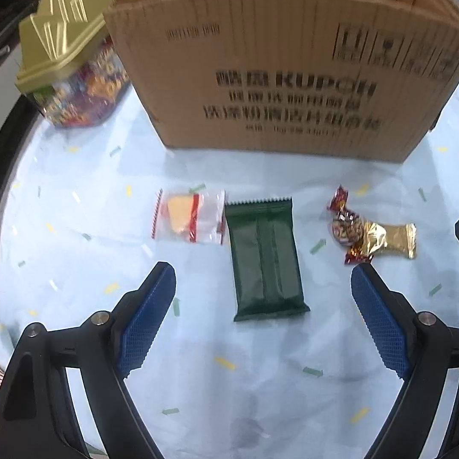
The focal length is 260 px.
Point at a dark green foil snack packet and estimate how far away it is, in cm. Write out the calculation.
Pixel: (267, 275)
Opposite edges: (261, 201), (272, 318)
Size in pixels = sqrt((272 - 261)^2 + (318 - 201)^2) = 118 px
True size: about 8.9 cm
Distance from the camera = focal length * true size / size in pixels = 260 * 8.9 / 118 = 19.6 cm
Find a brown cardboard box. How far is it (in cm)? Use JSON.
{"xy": [333, 53], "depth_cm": 12.8}
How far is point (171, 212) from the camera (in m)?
0.204
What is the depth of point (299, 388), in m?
0.150
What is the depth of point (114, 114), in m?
0.267
